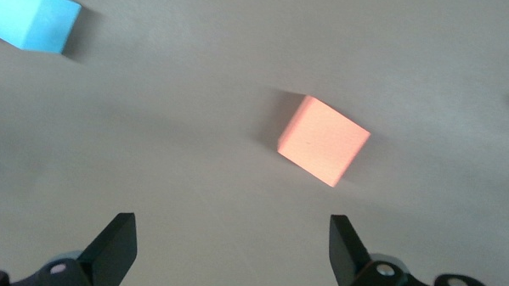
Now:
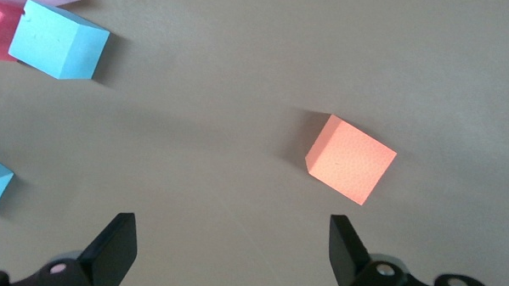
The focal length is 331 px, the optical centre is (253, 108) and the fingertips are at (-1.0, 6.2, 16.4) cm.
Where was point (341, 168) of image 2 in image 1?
[312, 148]
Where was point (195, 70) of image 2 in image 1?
[168, 46]
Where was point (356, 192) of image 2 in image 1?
[327, 173]
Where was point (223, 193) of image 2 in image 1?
[196, 177]
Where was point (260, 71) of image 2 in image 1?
[234, 49]
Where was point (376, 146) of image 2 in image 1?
[349, 125]
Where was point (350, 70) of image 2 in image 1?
[327, 50]
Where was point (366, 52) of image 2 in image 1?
[344, 31]
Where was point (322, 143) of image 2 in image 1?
[295, 123]
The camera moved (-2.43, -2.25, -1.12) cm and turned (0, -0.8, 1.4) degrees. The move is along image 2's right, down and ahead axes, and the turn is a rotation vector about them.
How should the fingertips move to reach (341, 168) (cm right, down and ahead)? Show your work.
Same point in image 1: (312, 148)
Lens distortion: small
Without the rotation = (312, 148) rotated by (0, 0.8, -1.4) degrees = (318, 147)
Shift in x = 318 - 341 = -23 px
Pixels from centre = 318 - 253 = 65 px
Depth = (focal length * move right - pixels from centre * move ahead) / shift = (331 * (-2.43) - 65 * (-1.12)) / (-23) = (-804.33 - (-72.8)) / (-23) = -731.53 / (-23) = 31.8 cm
Right of the camera = (x - centre x) * depth / focal length = (341 - 253) * 31.8 / 331 = 8.5 cm
Down from the camera = (y - centre y) * depth / focal length = (168 - 108) * 31.8 / 331 = 5.8 cm
From the fingertips = (right, down, depth) - fingertips = (8.5, 5.8, 31.8) - (-1.0, 6.2, 16.4) = (9.5, -0.4, 15.4) cm
Between the fingers? no
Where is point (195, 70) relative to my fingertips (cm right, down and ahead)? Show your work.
Same point in image 1: (168, 46)
Lens distortion: small
Without the rotation = (168, 46) rotated by (0, 0.8, -1.4) degrees = (171, 48)
Shift in x = 171 - 195 = -24 px
Pixels from centre = 171 - 253 = -82 px
Depth = (focal length * move right - pixels from centre * move ahead) / shift = (331 * (-2.43) - (-82) * (-1.12)) / (-24) = (-804.33 - 91.84) / (-24) = -896.17 / (-24) = 37.3 cm
Right of the camera = (x - centre x) * depth / focal length = (195 - 253) * 37.3 / 331 = -6.5 cm
Down from the camera = (y - centre y) * depth / focal length = (70 - 108) * 37.3 / 331 = -4.3 cm
From the fingertips = (right, down, depth) - fingertips = (-6.5, -4.3, 37.3) - (-1.0, 6.2, 16.4) = (-5.5, -10.5, 20.9) cm
Between the fingers? no
